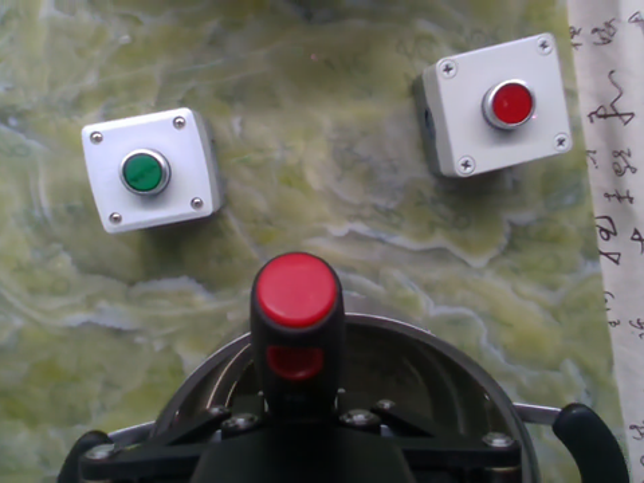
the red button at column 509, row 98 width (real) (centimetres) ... 2.8
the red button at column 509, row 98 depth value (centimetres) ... 36.1
